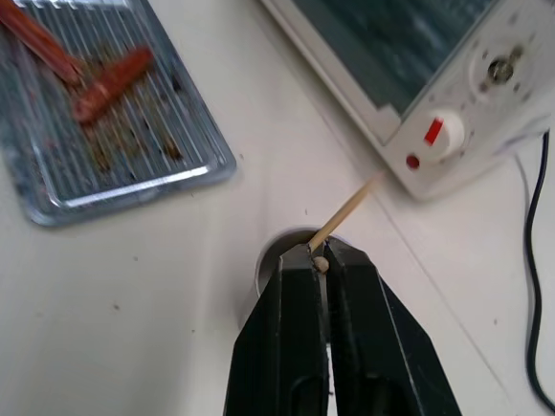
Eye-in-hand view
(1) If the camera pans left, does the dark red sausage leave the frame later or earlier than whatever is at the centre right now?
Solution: later
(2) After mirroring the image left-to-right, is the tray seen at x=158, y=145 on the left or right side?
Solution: right
